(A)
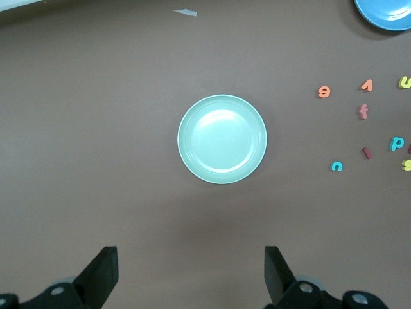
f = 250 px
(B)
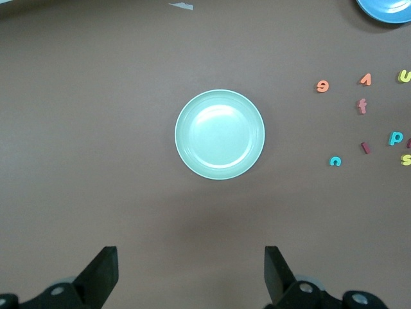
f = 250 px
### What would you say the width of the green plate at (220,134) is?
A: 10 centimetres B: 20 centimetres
B

